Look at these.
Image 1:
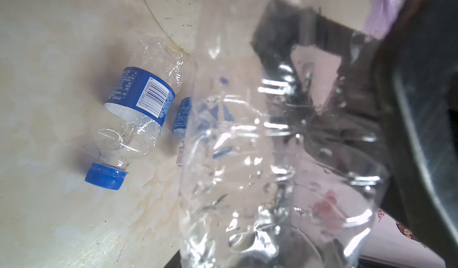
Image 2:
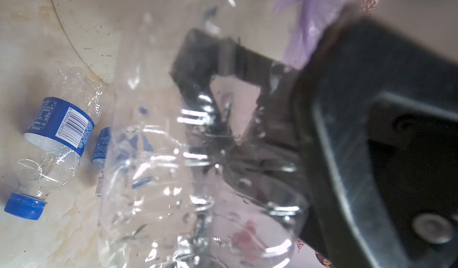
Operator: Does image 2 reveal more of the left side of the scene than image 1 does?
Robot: No.
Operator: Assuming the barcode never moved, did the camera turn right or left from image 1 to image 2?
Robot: Right.
